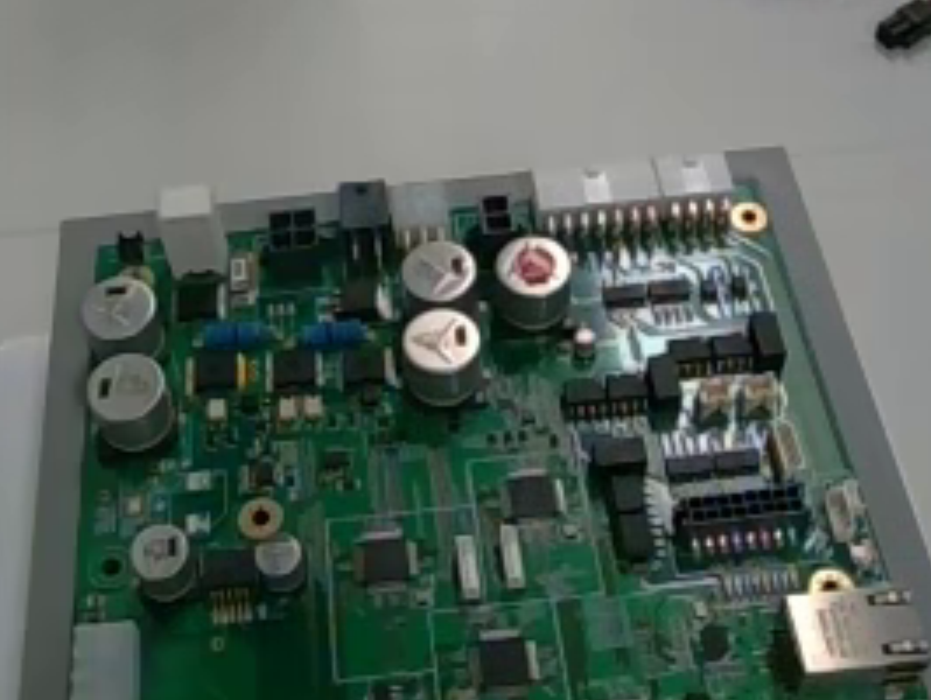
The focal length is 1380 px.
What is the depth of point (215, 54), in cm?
61.8
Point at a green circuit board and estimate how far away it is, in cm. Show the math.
Position in the image: (596, 544)
Edges: (77, 522), (840, 451)
Span in pixels = √((840 − 77)² + (522 − 451)²) = 766 px
True span ≈ 17.0 cm
Distance = focal length × true span / span in pixels = 1380 × 17.0 / 766 = 30.6 cm
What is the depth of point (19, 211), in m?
0.56
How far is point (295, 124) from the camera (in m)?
0.59
